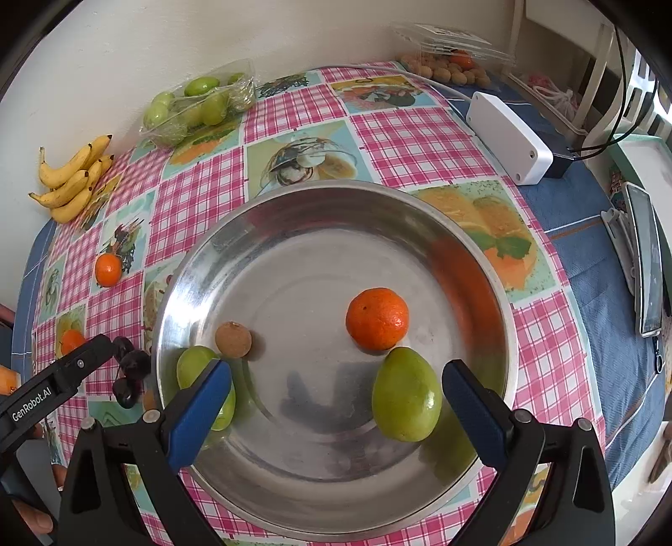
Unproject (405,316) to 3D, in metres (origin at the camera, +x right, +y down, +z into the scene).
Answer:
(0.038, 0.015, 0.137)

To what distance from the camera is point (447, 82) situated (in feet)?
0.870

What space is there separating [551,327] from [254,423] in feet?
0.744

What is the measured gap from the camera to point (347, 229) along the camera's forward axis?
185mm

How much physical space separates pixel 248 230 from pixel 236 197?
0.069 m

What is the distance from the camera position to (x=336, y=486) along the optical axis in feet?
0.421

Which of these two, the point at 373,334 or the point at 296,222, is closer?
the point at 373,334

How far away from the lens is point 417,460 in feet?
0.419

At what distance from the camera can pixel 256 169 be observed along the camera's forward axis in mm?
231

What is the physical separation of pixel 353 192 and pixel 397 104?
18.4 centimetres

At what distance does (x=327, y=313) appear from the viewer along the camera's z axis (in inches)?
6.78

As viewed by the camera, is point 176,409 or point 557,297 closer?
point 176,409

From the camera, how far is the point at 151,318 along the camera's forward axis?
0.190 m

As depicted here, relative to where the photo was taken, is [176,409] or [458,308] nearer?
[176,409]

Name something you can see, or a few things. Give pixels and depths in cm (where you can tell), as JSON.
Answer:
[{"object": "mandarin", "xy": [377, 318], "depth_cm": 13.5}, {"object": "small brown fruit", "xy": [233, 340], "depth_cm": 15.2}, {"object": "phone", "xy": [649, 261]}, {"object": "white box", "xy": [508, 139], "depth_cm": 17.7}, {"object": "steel bowl", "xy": [471, 248], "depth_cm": 14.1}]

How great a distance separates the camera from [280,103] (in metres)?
0.281

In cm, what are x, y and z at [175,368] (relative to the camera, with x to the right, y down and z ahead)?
(-11.2, 5.5, 14.9)

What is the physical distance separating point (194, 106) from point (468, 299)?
1.236 ft
